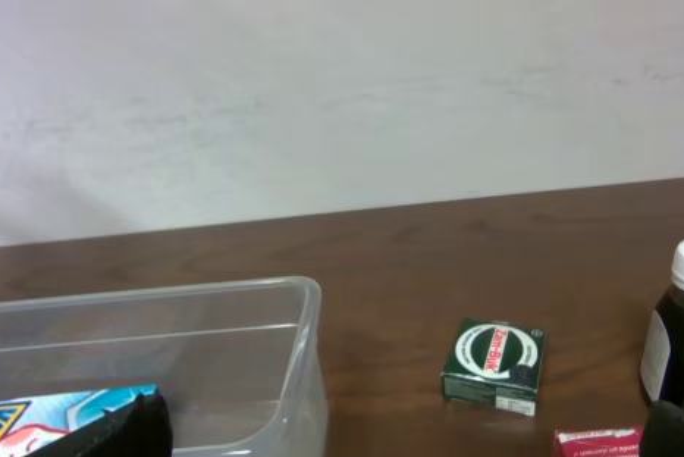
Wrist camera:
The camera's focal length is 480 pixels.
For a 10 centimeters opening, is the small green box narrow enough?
yes

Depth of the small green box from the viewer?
Estimated at 32.2 centimeters.

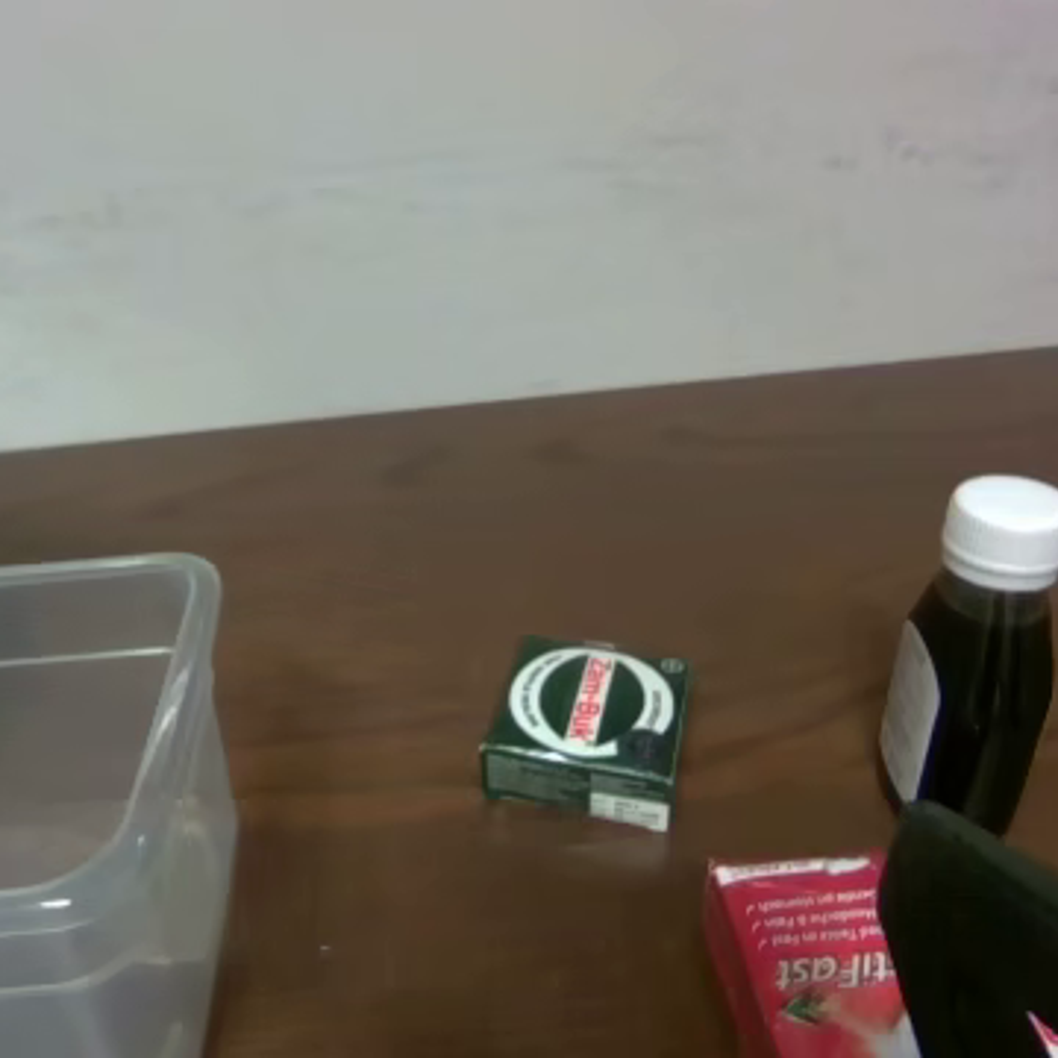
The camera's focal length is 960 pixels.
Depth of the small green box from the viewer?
Estimated at 32.1 centimeters.

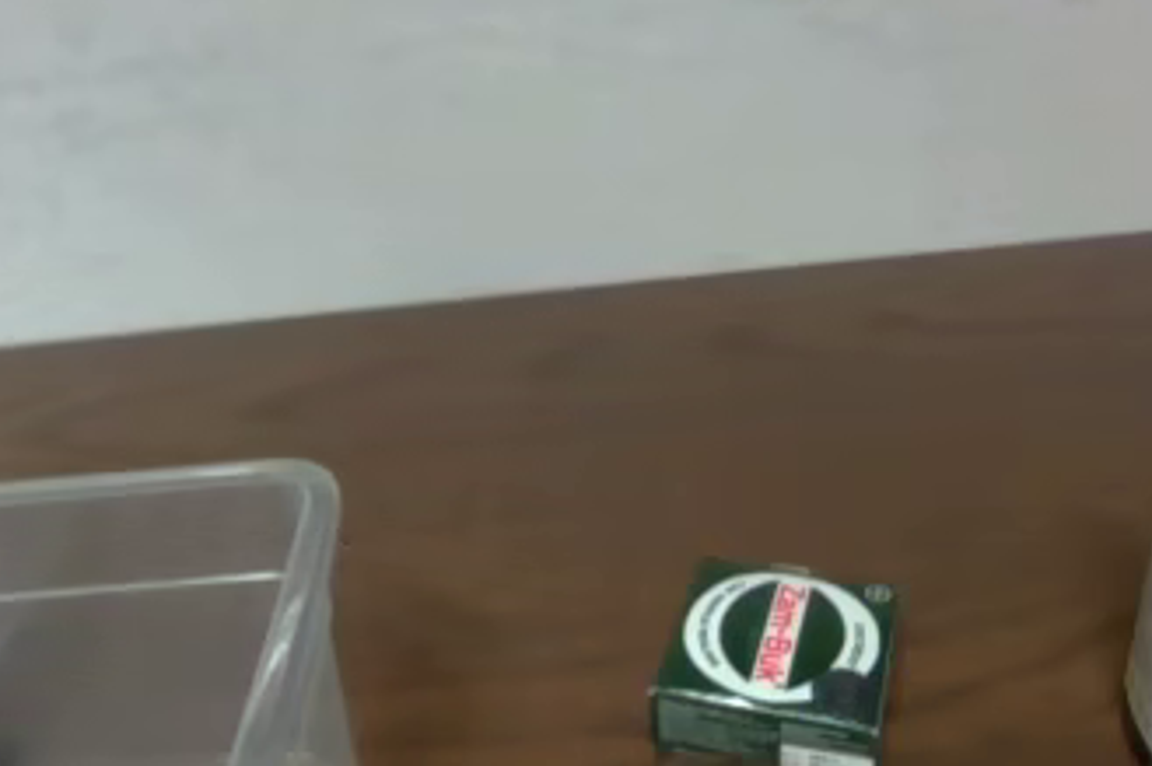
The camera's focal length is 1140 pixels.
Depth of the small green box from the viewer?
Estimated at 32.0 centimeters.

